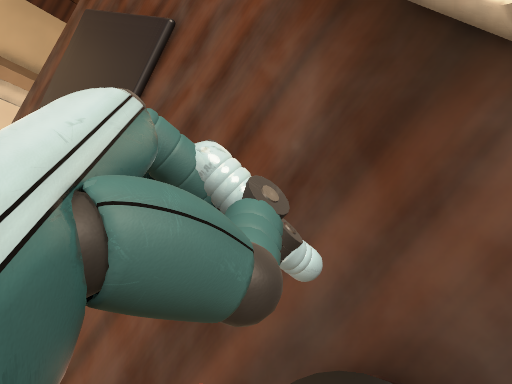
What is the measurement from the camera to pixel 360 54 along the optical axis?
225mm

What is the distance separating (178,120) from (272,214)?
0.733 ft

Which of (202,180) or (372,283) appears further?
(372,283)

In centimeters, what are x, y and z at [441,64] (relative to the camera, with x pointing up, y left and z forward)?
(5.1, -7.5, 19.1)

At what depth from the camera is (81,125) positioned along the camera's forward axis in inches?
3.64

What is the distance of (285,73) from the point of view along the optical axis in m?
0.261

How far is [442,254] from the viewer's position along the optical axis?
0.166 meters

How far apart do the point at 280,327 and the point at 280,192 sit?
94 mm

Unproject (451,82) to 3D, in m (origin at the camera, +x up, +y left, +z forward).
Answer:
(0.043, -0.076, 0.185)

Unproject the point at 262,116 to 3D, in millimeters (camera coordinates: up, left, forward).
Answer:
(42, -4, 264)

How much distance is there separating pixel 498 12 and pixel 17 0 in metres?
2.431

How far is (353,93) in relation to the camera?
22.0cm

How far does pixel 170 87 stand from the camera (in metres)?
0.354

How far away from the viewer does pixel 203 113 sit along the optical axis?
1.014 ft

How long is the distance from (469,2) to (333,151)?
0.081 m

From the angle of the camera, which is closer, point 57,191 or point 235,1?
point 57,191

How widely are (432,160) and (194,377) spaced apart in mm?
153

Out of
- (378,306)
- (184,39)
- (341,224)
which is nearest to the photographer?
(378,306)

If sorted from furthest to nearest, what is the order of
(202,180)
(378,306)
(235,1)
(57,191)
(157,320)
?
(235,1) → (157,320) → (378,306) → (202,180) → (57,191)

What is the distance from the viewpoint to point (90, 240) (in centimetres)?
7.7

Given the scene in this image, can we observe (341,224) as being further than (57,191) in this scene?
Yes

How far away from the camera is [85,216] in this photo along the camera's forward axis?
78 millimetres

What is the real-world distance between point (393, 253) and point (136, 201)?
12.4 centimetres
